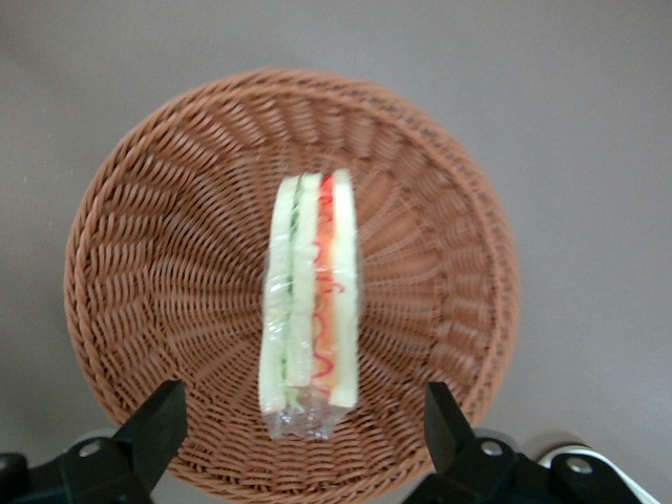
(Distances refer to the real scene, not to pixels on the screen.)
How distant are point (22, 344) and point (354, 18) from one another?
0.359 meters

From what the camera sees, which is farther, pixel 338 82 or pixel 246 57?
pixel 246 57

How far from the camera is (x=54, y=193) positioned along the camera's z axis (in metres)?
0.306

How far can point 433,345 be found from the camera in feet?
1.010

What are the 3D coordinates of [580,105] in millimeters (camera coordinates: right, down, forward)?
(176, -111, 296)

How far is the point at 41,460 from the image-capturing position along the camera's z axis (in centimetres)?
33.9

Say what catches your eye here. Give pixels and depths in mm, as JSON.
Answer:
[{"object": "sandwich", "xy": [313, 294], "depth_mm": 210}, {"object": "basket", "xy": [159, 263], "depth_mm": 303}]

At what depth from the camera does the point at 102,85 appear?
0.294m

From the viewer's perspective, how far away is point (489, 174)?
304mm

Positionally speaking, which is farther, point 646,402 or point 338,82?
point 646,402

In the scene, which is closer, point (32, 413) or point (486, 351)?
point (486, 351)

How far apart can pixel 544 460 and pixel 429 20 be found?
1.158ft

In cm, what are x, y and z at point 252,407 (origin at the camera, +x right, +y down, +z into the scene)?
(-6.8, 11.8, 31.9)

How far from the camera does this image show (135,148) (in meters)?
0.245

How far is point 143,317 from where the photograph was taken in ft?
0.993

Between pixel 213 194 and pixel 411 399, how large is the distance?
0.686 feet

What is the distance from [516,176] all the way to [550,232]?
0.167ft

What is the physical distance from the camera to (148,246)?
0.979 ft
